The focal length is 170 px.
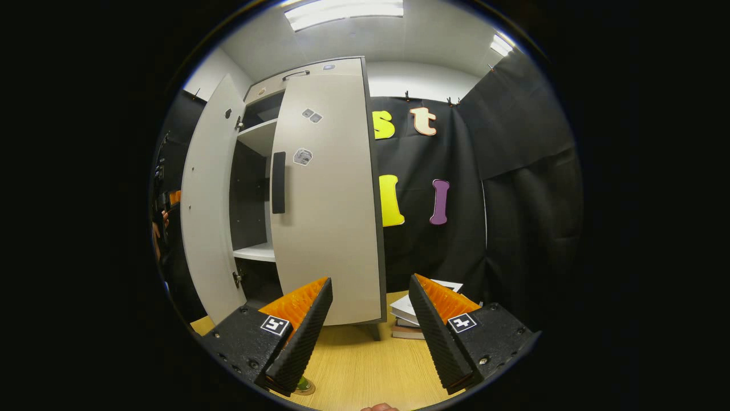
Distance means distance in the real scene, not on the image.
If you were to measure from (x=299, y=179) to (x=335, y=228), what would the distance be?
139 mm

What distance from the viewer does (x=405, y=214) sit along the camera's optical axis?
0.882m

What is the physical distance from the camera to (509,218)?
66.5 centimetres

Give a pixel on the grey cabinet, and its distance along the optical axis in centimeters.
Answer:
(259, 136), 45.7 centimeters

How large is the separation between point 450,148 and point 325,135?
2.773 feet

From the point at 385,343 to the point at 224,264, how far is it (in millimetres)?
580

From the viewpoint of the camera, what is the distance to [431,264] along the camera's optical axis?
0.921m

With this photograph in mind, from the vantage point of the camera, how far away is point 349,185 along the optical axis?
1.134 feet

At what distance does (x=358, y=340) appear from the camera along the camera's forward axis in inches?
16.01

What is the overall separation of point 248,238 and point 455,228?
1.053 metres

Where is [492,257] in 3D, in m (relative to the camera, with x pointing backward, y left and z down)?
(-0.825, -0.800, 0.270)

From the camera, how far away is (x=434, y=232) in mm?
905

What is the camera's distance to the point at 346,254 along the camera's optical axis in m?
0.344

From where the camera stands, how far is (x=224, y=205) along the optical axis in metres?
0.421

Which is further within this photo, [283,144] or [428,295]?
[283,144]

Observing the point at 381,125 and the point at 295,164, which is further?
the point at 381,125

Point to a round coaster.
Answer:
(308, 390)

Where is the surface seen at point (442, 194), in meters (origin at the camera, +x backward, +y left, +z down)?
(-0.886, -0.432, -0.154)

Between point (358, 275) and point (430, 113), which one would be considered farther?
point (430, 113)
